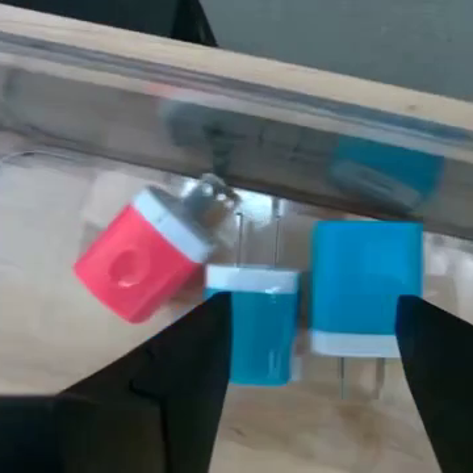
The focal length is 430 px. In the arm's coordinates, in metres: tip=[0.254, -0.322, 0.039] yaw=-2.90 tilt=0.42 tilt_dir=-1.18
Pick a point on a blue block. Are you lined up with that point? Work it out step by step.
Blue block: pixel (368, 251)
Where the gripper would land: (315, 306)
Offset right in the image: about 0.015 m
Offset up in the image: about 0.016 m
Image right, in the arm's axes = (cos(yaw), sin(yaw)) = (cos(-2.90), sin(-2.90)) = (-0.971, -0.239)
Image up, in the arm's axes = (-sin(yaw), cos(yaw)) = (0.239, -0.971)
Move = offset right * image right + offset up * image up = 0.015 * (-0.971, -0.239) + 0.016 * (0.239, -0.971) = (-0.011, -0.019) m
Goal = tip + move = (0.254, -0.322) + (-0.011, -0.019) = (0.243, -0.341) m
Distance to move = sqrt((-0.011)^2 + (-0.019)^2) = 0.022 m
Lined up (within 0.02 m)? 0.022 >= 0.02, so no
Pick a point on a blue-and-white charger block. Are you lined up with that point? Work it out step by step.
Blue-and-white charger block: pixel (263, 288)
Where the gripper would land: (315, 306)
Offset right in the image: about -0.014 m
Offset up in the image: about 0.005 m
Image right, in the arm's axes = (cos(yaw), sin(yaw)) = (cos(-2.90), sin(-2.90)) = (-0.971, -0.239)
Image up, in the arm's axes = (-sin(yaw), cos(yaw)) = (0.239, -0.971)
Move = offset right * image right + offset up * image up = -0.014 * (-0.971, -0.239) + 0.005 * (0.239, -0.971) = (0.015, -0.002) m
Goal = tip + move = (0.254, -0.322) + (0.015, -0.002) = (0.269, -0.324) m
Distance to move = sqrt(0.015^2 + (-0.002)^2) = 0.015 m
Lined up (within 0.02 m)? 0.015 < 0.02, so yes
